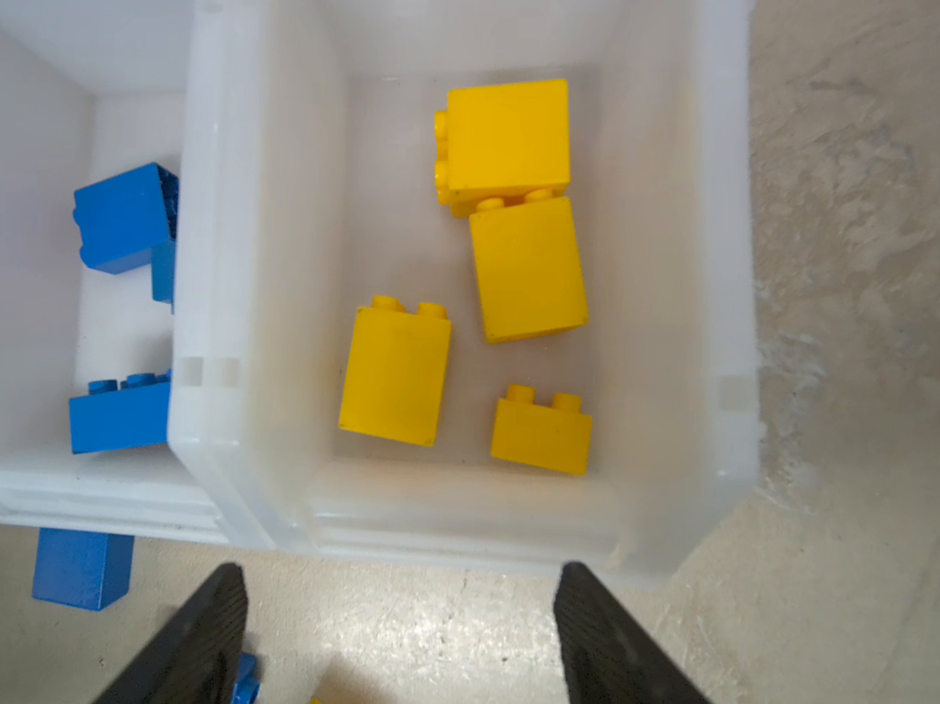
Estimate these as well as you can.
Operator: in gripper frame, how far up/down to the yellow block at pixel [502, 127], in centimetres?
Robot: up 7.6 cm
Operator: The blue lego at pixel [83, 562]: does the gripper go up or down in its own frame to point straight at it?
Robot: down
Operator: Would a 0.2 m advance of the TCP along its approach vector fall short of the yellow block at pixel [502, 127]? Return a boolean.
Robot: false
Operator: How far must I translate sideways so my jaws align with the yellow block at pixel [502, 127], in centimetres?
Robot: right 3.4 cm
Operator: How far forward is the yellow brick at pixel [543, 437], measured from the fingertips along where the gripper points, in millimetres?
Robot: about 63 mm
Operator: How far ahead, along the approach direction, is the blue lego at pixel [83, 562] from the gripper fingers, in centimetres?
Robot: about 6.7 cm
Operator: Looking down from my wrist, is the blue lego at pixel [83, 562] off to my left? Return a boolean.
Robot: true
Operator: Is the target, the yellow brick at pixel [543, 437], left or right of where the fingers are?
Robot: right
